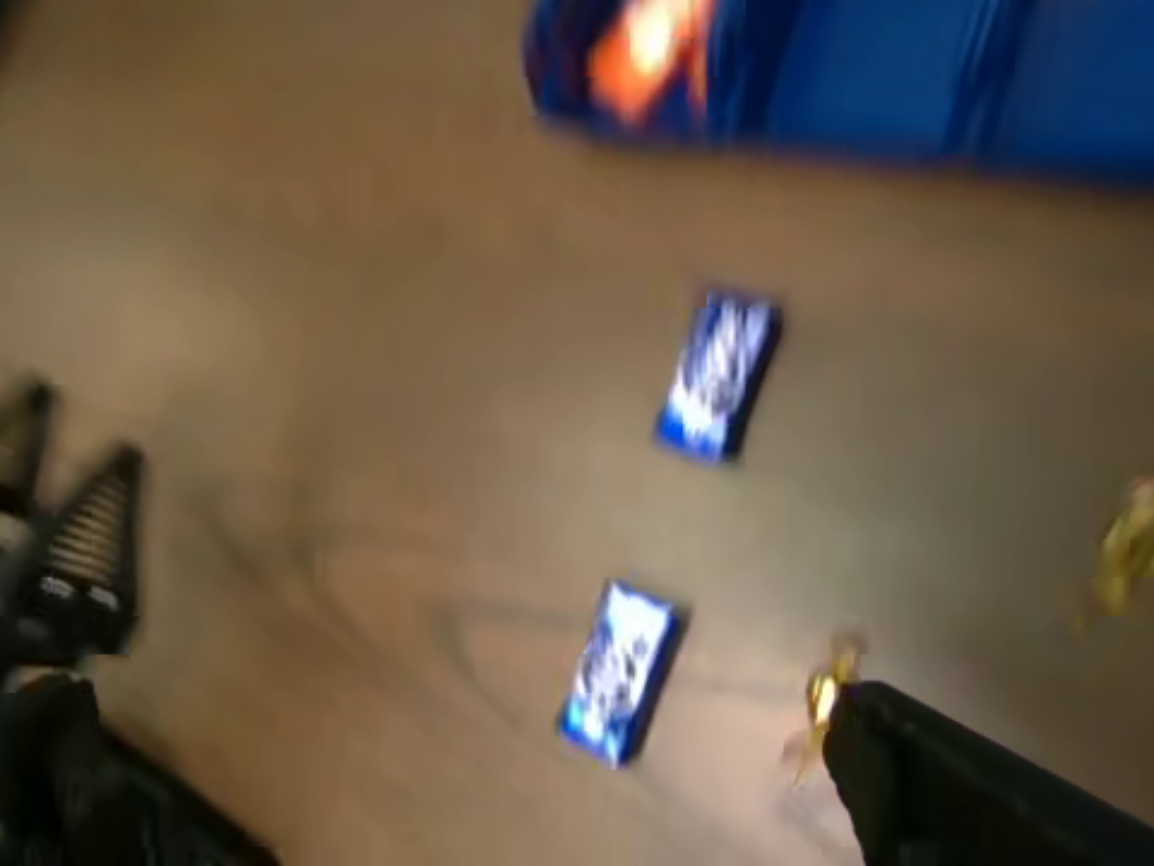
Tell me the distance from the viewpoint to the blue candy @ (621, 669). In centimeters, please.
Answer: 36.6 centimeters.
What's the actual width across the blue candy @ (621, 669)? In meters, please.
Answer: 0.041 meters.
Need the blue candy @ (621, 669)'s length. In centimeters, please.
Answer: 7.9 centimeters.
